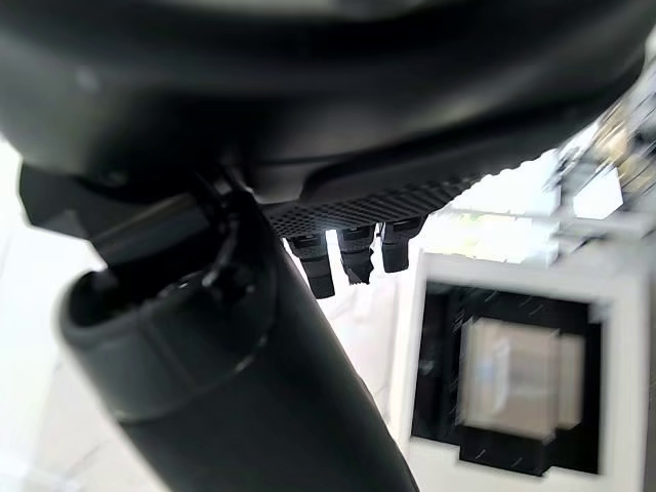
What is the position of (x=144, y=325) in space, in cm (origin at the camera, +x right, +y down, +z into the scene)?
(-3.2, 1.2, 5.5)

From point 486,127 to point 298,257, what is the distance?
0.105 meters

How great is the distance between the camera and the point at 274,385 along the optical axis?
2.51 inches

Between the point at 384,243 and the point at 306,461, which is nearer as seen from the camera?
the point at 306,461

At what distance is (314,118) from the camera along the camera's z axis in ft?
0.182

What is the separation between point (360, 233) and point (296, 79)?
0.380 feet

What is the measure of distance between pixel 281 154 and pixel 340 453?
0.068m

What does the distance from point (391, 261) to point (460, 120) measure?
0.125m

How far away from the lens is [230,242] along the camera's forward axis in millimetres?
60

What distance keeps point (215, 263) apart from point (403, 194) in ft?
0.173

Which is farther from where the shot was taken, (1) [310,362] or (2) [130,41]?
(1) [310,362]

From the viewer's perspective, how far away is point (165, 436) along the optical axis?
6.1cm

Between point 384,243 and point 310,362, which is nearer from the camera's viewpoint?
point 310,362

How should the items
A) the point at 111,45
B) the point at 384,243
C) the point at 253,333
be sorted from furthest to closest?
1. the point at 384,243
2. the point at 253,333
3. the point at 111,45

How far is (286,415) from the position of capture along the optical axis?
6.6 cm

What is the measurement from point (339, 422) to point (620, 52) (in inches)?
3.70

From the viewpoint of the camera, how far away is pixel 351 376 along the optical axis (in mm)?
80

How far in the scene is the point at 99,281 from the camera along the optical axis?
0.059 meters

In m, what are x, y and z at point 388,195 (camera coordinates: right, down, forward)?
(0.017, -0.017, 0.085)

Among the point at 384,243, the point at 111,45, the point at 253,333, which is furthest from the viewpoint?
the point at 384,243

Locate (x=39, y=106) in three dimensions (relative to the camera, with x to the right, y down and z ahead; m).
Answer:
(-0.042, -0.022, 0.045)

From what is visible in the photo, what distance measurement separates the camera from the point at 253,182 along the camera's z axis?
6.6cm

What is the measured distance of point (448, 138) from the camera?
64mm
